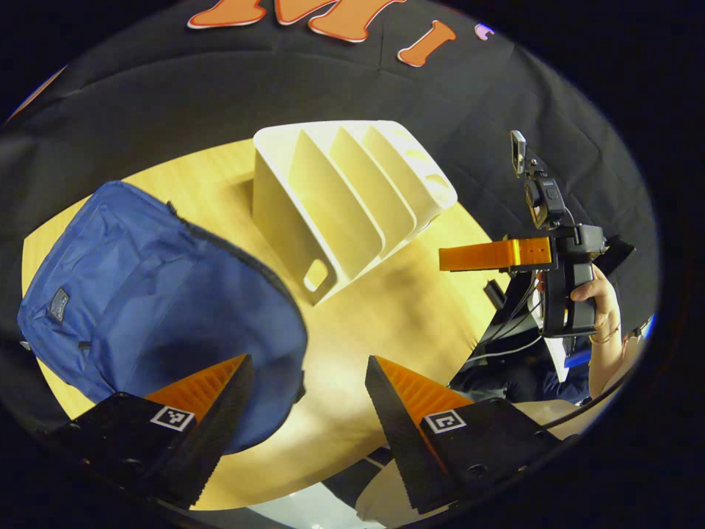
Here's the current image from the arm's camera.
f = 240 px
the surface at column 457, row 336/the surface at column 354, row 151 farther from lens: The surface at column 457, row 336.
depth excess of the surface at column 175, row 124 over the surface at column 178, row 300: 5.9cm.
the surface at column 130, row 178 range from camera: 30.9cm.
range to the surface at column 132, row 247: 20.1cm.
the surface at column 396, row 311 depth from viewpoint: 42.2cm.
